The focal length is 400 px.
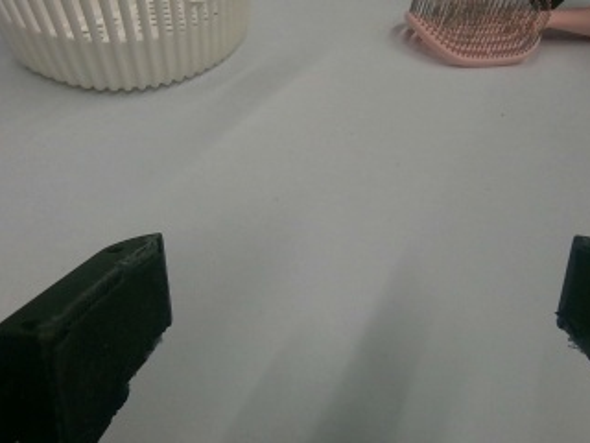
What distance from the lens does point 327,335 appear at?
6.11 inches

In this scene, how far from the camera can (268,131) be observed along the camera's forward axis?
0.747 feet

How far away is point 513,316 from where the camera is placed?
0.167 m

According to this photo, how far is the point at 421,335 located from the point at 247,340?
6.9cm

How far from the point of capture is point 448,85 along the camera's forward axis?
0.280m

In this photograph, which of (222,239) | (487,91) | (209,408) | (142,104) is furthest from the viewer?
(487,91)

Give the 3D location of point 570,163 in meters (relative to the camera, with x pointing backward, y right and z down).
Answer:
(-0.237, 0.174, -0.037)

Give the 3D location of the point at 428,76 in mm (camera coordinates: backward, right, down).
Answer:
(-285, 98, -106)

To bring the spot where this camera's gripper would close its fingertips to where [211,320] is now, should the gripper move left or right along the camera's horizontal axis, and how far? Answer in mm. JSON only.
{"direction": "left", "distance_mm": 51}

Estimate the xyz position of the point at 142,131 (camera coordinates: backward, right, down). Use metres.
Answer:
(-0.218, -0.080, -0.047)

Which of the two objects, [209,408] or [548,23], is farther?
[548,23]

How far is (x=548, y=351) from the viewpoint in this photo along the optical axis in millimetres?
157

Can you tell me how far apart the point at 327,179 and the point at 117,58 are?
12.4 cm

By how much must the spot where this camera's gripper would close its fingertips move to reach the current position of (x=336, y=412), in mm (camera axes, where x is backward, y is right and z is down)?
(-25, -5, 59)

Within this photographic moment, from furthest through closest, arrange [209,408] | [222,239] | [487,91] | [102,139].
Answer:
[487,91]
[102,139]
[222,239]
[209,408]

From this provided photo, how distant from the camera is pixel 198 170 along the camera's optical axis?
204 millimetres

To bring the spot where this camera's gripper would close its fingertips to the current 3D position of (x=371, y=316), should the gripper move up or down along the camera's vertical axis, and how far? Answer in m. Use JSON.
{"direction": "down", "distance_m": 0.031}

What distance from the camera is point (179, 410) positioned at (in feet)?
0.442

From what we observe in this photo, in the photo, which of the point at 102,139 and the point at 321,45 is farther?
the point at 321,45

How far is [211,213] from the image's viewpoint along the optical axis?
0.617ft

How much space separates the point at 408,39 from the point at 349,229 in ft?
0.691

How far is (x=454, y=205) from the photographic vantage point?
20.5cm

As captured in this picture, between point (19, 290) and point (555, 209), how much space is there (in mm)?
255

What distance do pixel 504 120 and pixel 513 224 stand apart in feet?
0.312

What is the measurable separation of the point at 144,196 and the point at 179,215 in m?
0.020

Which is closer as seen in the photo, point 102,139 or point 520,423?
point 520,423

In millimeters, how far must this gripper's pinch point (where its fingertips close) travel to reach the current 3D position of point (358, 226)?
79
